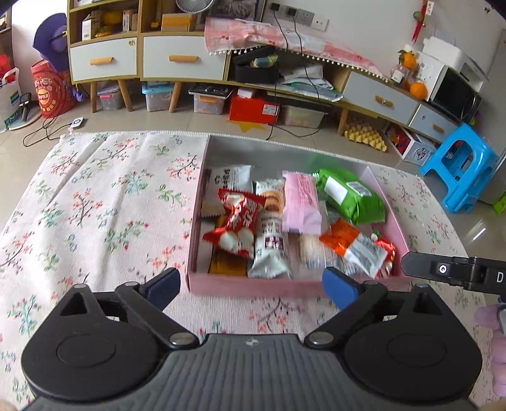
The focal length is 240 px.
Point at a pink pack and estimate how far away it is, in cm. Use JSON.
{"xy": [301, 213], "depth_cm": 23.0}
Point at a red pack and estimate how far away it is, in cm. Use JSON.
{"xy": [234, 237], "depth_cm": 21.2}
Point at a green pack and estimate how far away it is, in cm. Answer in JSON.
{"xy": [355, 201], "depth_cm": 26.0}
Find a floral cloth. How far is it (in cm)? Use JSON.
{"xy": [104, 213], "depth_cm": 23.7}
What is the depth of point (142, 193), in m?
0.266
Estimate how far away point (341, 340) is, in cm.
5.9
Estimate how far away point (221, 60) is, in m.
0.808
